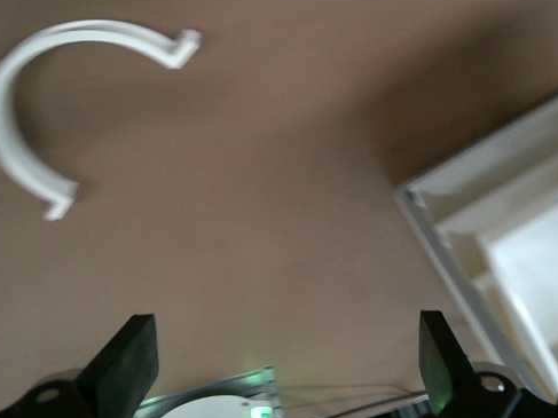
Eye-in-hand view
1. How far into the scene is the white curved clip at [13, 154], counting from the camera? Tell me briefly.
Around 0.336 meters.
2. Where do I need to move, side to side and up and down, to be pointing at the white curved clip at [13, 154]? Answer in a sentence.
Correction is 0.223 meters left and 0.046 meters up.
